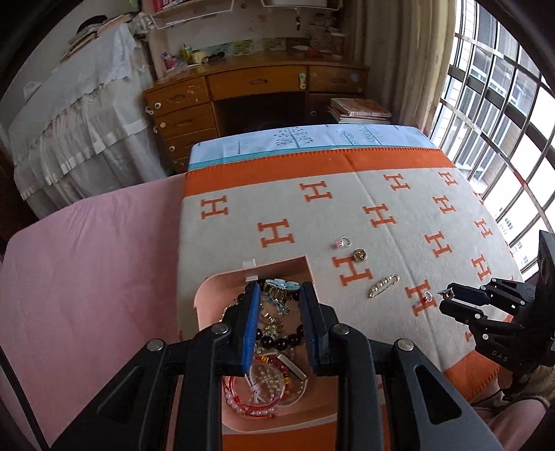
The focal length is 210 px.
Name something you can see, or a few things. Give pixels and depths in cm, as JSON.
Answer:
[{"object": "pink box", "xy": [222, 288], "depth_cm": 24.6}]

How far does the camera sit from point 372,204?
334 millimetres

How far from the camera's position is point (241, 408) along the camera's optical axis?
0.176 metres

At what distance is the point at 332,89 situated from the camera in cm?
89.8

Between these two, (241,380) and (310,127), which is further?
(310,127)

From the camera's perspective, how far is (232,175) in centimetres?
38.6

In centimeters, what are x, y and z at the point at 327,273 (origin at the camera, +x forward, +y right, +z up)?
(27.3, 6.8, -5.1)

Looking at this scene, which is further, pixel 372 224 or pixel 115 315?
pixel 115 315

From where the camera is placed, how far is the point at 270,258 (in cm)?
28.9

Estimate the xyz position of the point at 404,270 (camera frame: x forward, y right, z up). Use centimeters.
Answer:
(26.5, 18.5, -5.1)

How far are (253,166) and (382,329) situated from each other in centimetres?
35.3

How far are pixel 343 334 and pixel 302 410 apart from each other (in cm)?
18.9

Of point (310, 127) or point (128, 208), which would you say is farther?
point (128, 208)

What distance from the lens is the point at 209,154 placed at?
0.435 meters

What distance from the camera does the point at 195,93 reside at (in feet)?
2.741

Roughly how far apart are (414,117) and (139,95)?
1.365 meters

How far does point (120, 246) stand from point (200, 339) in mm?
553

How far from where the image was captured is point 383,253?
11.15 inches
